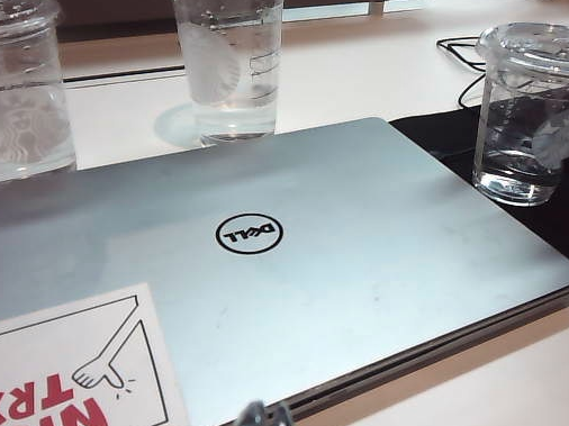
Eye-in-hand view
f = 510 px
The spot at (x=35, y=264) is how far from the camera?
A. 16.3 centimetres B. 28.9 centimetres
B
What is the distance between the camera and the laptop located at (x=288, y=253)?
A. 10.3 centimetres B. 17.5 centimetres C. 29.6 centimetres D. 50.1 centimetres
C
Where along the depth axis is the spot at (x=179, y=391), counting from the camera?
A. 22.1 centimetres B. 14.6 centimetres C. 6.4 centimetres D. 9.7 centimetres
A
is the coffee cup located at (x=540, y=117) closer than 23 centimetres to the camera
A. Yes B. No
B
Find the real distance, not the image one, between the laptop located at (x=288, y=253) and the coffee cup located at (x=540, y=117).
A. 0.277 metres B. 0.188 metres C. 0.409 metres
B
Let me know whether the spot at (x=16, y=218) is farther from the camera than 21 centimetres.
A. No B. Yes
B
